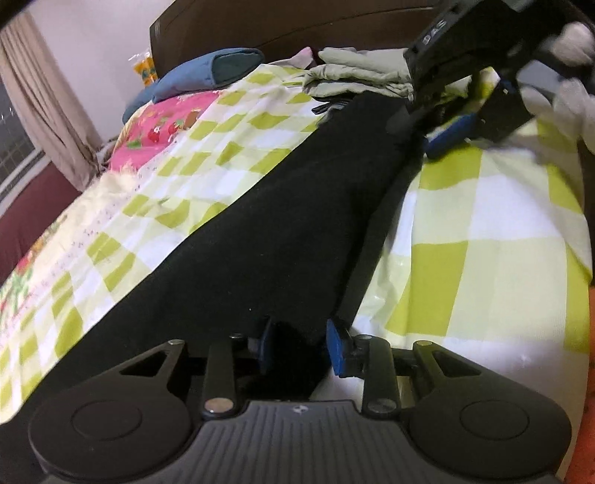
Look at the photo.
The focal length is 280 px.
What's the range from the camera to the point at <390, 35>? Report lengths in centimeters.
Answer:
50.3 cm
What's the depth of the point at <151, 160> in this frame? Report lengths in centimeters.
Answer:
56.7 cm
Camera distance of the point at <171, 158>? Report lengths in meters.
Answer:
0.520 m
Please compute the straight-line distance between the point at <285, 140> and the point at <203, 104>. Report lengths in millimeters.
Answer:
398 mm
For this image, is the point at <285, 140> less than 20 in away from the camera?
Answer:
yes
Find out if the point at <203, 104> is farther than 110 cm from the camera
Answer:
no
